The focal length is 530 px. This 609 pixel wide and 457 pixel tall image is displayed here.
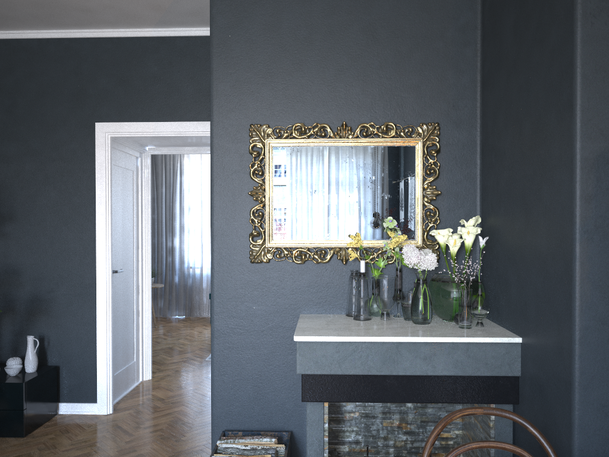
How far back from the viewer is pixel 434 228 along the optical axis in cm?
291

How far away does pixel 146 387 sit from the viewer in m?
4.82

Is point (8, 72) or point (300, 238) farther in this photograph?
point (8, 72)

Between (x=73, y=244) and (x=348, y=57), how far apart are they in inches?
103

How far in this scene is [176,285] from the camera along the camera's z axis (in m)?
8.77

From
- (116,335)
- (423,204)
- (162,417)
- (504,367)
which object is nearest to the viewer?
(504,367)

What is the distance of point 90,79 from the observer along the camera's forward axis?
13.5 ft

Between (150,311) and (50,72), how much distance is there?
2.28 metres

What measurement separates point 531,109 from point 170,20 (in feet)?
9.25

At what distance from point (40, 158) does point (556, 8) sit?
147 inches

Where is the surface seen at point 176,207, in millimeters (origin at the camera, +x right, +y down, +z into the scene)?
(-2128, -490, 8755)

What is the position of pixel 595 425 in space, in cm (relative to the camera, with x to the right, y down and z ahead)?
(100, 65, 181)

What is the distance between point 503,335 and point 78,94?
356cm

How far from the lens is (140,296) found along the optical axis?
16.4 ft

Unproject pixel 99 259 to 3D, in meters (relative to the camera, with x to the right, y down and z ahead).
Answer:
(-1.60, 0.18, 4.11)

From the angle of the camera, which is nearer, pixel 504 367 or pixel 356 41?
pixel 504 367

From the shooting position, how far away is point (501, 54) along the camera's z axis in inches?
101

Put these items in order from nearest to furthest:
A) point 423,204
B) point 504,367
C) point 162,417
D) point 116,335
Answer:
point 504,367 < point 423,204 < point 162,417 < point 116,335

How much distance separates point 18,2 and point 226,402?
9.93 ft

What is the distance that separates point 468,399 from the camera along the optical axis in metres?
2.34

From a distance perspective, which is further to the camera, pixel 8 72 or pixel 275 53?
pixel 8 72

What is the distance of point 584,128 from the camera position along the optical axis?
5.91 feet

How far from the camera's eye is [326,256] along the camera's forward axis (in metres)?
2.94
